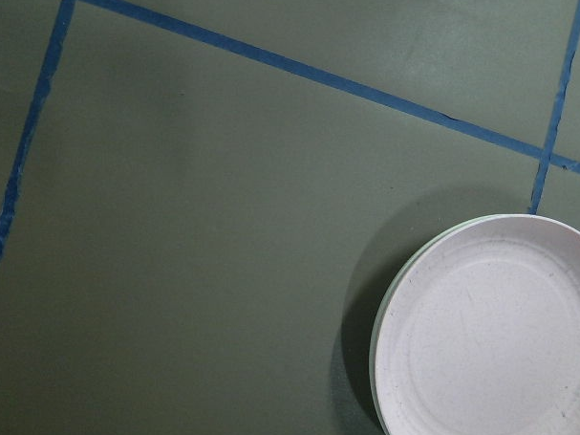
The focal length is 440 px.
Am I right that the spot at pixel <555, 4> is closer to the camera than the spot at pixel <106, 350>, or not?
Answer:
No.
Less than 190 mm from the camera: is that where the spot at pixel <221, 163> is?
Answer:
No.
Straight-line distance, the spot at pixel <106, 350> to the spot at pixel <192, 33>? Tell me briefly.
Answer:
Approximately 244 mm.
Find the distance between the spot at pixel <555, 4> and the spot at pixel <221, 163>. Tell me briefly.
Answer:
Close to 327 mm.
What is the distance between the camera and the spot at pixel <59, 321>? Tell me briefly.
Answer:
Roughly 319 mm.
Tell me the distance from the viewpoint to the spot at pixel <229, 367>. Tell me briefly.
Answer:
I'd estimate 343 mm.
If I drew a straight line from the spot at pixel <407, 272> to the spot at pixel <59, 321>, how long would it be? Tell me briefly.
Answer:
My estimate is 258 mm.
Camera distance of the spot at pixel <407, 272>? Tell me briefly.
Answer:
I'd estimate 334 mm.
